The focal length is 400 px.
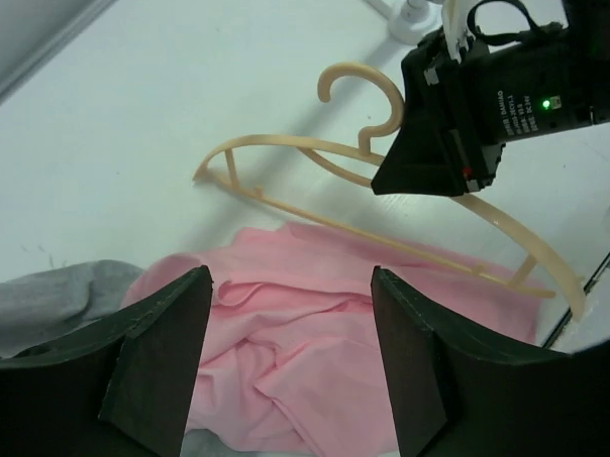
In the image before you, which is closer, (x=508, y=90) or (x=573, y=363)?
(x=573, y=363)

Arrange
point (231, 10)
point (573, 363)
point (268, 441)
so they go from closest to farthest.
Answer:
1. point (573, 363)
2. point (268, 441)
3. point (231, 10)

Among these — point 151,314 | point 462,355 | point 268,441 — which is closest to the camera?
point 462,355

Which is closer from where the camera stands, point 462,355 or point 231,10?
point 462,355

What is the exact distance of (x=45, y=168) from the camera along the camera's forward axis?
0.498 meters

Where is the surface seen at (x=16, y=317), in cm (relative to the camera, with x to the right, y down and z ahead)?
(-25.4, 7.8, 34.6)

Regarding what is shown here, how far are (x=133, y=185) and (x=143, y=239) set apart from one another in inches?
2.82

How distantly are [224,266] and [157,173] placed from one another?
17.0cm

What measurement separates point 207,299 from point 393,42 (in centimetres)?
48.1

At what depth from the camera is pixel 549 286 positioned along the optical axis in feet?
1.420

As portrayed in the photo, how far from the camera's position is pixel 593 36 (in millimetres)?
170

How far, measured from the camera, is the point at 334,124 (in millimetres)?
491

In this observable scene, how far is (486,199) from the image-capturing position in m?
0.461

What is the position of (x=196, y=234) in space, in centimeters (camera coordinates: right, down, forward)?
(-12.8, 0.7, 46.7)

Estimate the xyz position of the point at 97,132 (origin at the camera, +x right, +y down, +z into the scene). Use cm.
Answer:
(-26.7, -12.3, 50.7)

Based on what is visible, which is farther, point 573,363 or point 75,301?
point 75,301

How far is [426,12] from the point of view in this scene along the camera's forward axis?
0.482 meters

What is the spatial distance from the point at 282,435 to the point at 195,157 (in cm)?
33.2

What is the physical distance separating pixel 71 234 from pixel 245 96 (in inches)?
10.77

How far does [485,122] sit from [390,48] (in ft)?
1.059

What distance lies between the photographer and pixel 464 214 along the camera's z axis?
1.499 feet

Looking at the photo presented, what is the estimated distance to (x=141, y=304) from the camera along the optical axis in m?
0.107

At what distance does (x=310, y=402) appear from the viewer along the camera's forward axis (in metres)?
0.407
